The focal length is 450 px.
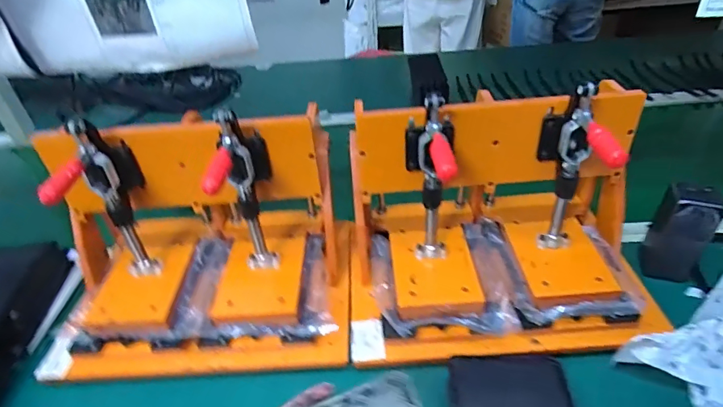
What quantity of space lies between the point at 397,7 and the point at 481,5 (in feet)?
2.02

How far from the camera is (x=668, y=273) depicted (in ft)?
2.00

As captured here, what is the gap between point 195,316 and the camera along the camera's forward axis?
1.870ft

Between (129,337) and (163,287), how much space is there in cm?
7.2

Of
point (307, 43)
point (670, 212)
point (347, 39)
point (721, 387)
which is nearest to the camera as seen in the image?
point (721, 387)

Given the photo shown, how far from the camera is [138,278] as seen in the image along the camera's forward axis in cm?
59.6

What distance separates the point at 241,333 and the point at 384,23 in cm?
231.9

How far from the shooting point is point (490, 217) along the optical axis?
0.66m

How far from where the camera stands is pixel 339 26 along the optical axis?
2.41 metres

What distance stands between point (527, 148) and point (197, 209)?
0.43 m

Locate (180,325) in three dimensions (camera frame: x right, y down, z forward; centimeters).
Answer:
(-22.3, 15.1, 55.6)

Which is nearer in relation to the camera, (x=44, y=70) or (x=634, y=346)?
(x=634, y=346)

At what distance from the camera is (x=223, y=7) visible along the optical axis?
51.4 centimetres

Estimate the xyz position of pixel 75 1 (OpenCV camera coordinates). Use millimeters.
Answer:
(-328, -232, 519)

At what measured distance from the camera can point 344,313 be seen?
592 mm

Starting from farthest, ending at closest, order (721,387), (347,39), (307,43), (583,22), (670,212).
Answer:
1. (347,39)
2. (307,43)
3. (583,22)
4. (670,212)
5. (721,387)

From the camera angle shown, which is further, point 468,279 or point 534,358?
point 468,279

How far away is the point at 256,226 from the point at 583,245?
0.42 m

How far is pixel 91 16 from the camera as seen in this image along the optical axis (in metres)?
0.52

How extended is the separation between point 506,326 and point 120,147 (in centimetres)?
49.7

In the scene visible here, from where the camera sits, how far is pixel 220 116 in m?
0.47

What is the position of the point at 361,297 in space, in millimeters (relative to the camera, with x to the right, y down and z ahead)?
(0, 126, 610)

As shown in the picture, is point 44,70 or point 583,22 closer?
point 44,70
